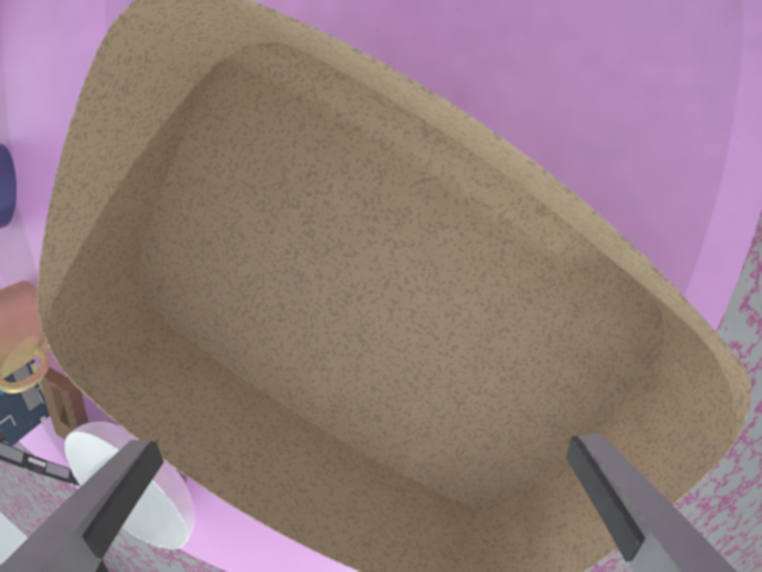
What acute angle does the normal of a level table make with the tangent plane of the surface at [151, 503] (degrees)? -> 56
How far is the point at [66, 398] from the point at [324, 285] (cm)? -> 33.7
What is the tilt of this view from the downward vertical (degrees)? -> 20
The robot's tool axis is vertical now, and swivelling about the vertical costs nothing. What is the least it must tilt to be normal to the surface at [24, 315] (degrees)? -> 89
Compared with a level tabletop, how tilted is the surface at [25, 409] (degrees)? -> 90
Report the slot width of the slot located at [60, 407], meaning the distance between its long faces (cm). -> 2.0
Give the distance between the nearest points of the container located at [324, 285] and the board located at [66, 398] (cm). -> 17.8
